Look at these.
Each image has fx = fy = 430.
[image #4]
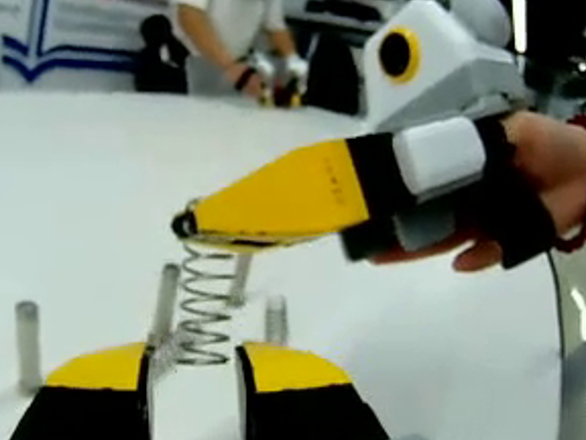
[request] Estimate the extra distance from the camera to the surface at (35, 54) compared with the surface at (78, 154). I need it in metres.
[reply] 1.317 m
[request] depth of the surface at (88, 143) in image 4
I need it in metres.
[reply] 0.631 m
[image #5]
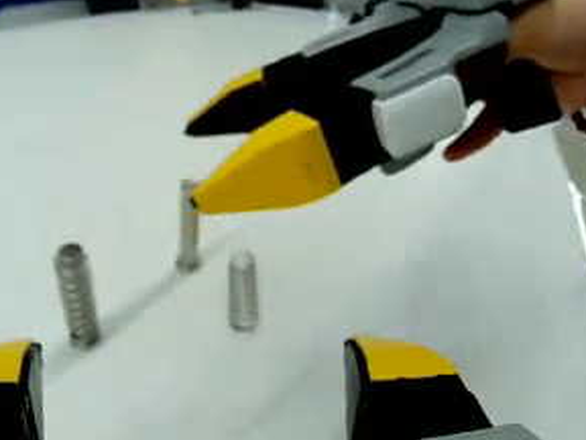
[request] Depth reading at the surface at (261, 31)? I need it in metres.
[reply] 1.025 m
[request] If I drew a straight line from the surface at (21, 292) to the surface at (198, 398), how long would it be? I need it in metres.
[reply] 0.118 m
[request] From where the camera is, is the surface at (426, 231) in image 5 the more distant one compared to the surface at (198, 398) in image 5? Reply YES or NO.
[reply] YES
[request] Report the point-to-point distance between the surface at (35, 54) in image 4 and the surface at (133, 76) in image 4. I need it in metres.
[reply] 0.734 m
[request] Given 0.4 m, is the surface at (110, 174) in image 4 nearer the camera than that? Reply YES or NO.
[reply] NO
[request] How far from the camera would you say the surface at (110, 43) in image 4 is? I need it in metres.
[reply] 2.272 m
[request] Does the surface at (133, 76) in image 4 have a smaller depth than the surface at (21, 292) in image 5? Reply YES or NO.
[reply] NO
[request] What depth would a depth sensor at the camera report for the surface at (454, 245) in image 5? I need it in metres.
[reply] 0.316 m
